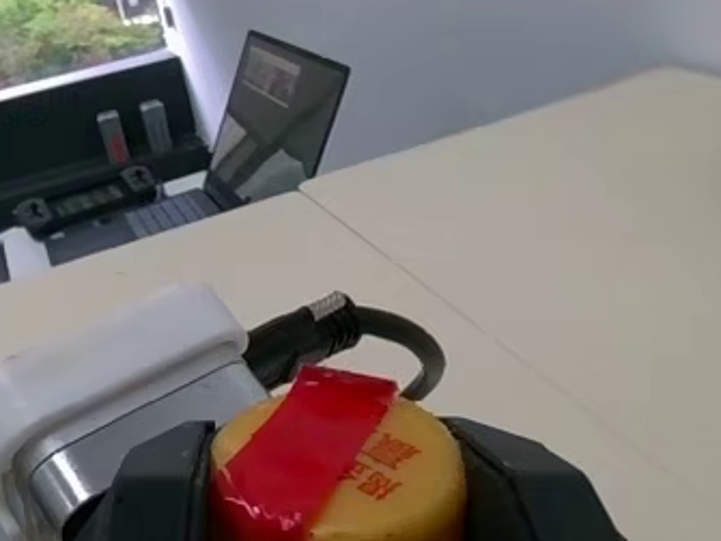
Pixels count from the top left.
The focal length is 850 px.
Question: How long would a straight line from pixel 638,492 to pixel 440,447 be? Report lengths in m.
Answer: Straight line: 0.309 metres.

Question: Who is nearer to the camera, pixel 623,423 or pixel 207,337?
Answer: Pixel 207,337 is the nearer one.

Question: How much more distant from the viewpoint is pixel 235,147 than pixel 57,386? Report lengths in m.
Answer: Around 0.963 metres, I think.

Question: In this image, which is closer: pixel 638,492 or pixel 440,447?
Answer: Pixel 440,447.

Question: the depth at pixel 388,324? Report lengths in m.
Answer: The depth is 0.183 metres.

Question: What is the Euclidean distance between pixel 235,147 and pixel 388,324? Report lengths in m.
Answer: I'd say 0.928 metres.

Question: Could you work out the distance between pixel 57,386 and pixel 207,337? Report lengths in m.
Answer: My estimate is 0.025 metres.

